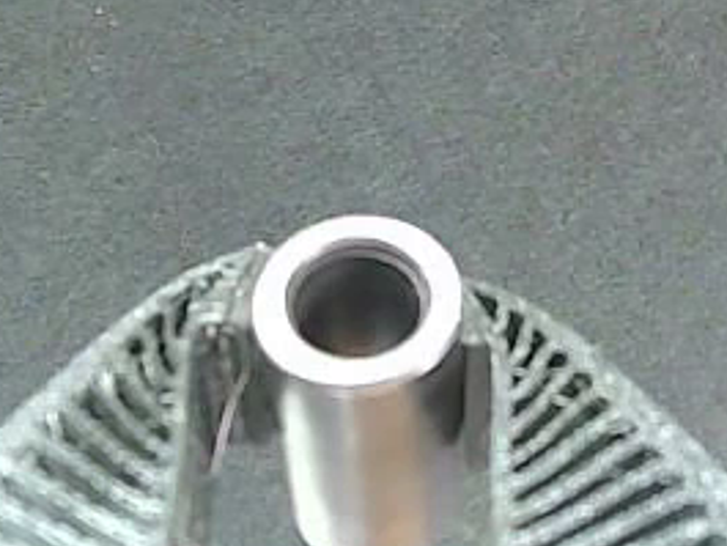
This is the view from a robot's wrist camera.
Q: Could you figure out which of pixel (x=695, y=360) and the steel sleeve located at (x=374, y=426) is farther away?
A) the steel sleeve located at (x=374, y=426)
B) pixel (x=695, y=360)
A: B)
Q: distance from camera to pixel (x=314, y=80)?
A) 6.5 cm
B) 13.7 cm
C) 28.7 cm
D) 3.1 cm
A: C)
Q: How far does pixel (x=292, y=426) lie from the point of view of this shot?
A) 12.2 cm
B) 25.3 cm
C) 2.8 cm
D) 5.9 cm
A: A)
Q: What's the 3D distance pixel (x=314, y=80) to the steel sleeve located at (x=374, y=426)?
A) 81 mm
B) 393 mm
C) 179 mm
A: C)
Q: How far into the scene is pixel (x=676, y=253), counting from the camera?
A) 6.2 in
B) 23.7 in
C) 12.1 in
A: C)
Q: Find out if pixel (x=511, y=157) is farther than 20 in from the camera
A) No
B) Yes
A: A)
